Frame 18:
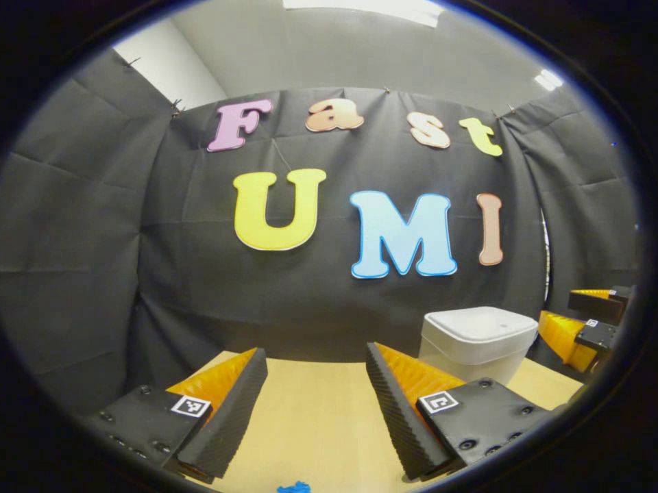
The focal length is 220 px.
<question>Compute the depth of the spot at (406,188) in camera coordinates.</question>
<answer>Close to 23.6 in.</answer>
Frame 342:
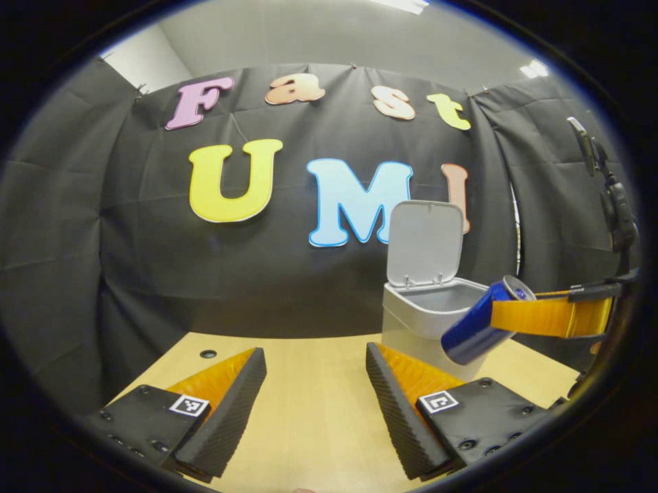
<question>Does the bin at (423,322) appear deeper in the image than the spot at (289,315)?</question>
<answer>No.</answer>
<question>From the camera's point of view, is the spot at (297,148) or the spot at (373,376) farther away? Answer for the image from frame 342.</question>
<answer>The spot at (297,148) is the farther one.</answer>
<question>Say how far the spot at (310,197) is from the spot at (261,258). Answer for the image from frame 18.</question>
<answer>Close to 9.6 in.</answer>
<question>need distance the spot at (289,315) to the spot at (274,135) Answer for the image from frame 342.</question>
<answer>About 30.1 in.</answer>
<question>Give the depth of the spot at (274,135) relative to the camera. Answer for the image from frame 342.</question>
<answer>Approximately 27.8 in.</answer>
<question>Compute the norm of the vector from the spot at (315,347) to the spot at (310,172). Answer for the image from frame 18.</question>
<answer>23.4 in</answer>
